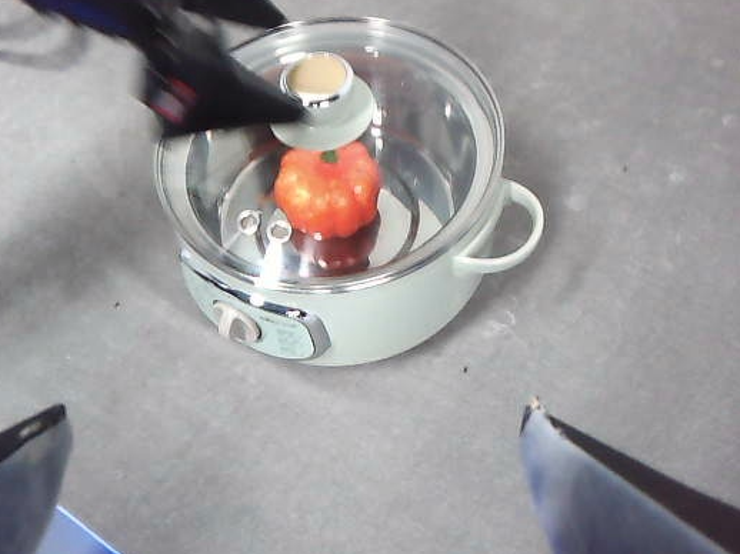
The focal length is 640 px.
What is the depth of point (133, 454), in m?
0.498
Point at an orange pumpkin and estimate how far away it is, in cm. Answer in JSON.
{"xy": [329, 190], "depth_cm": 47.0}
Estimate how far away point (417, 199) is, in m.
0.546
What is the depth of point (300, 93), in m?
0.394
